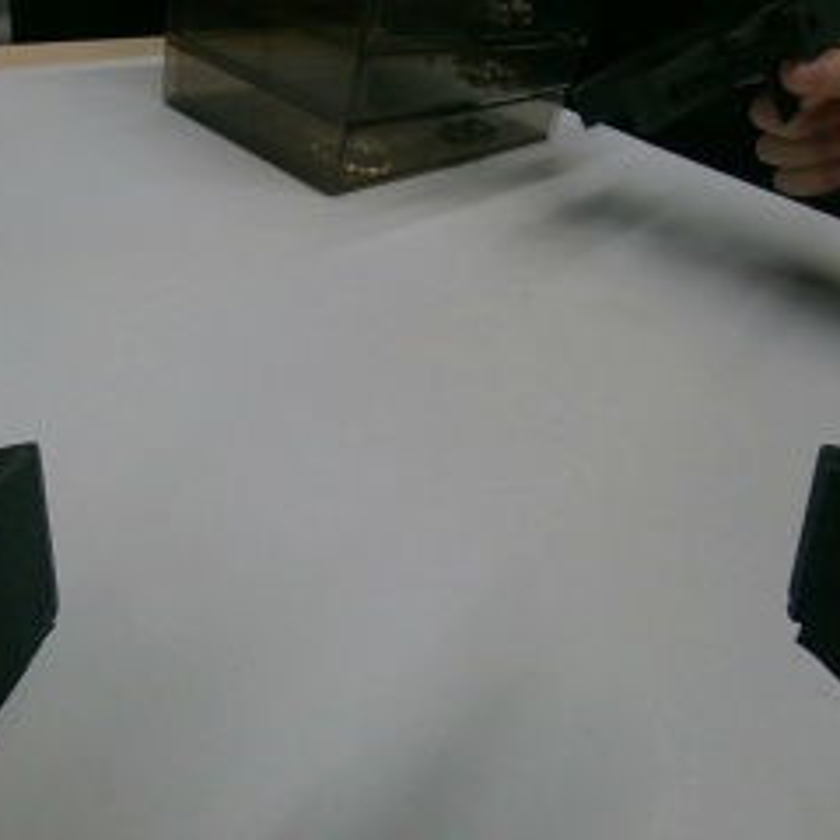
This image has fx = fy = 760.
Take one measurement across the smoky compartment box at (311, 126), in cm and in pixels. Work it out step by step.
True size: about 19.3 cm
Edge pixels: (179, 110), (499, 150)
Size in pixels = sqrt((499 - 179)^2 + (150 - 110)^2) = 322 px
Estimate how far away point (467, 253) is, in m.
0.361
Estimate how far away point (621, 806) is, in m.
0.166
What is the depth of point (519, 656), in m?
0.191
